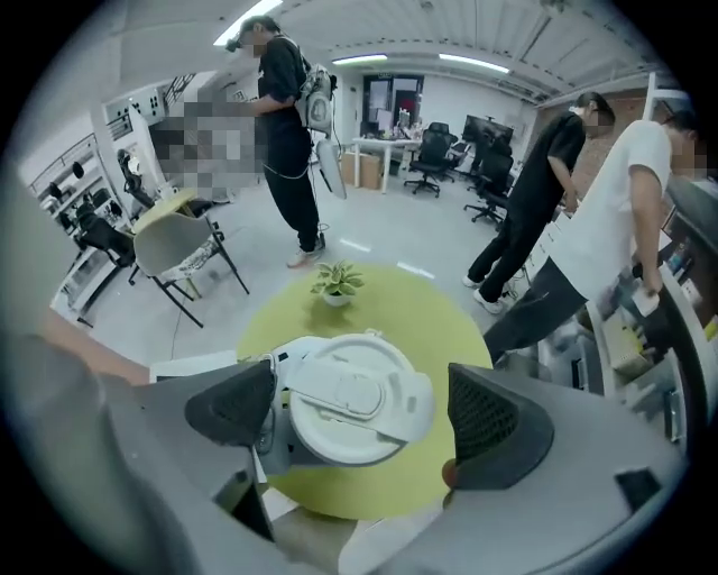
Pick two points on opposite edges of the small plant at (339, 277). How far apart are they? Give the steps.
Physical size ≈ 7.6 cm
Endpoints: (318, 277), (359, 277)
Apparent size = 359 − 318 = 41 px
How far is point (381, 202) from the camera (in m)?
2.172
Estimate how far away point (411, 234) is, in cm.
173.1
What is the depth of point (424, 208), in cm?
216.1
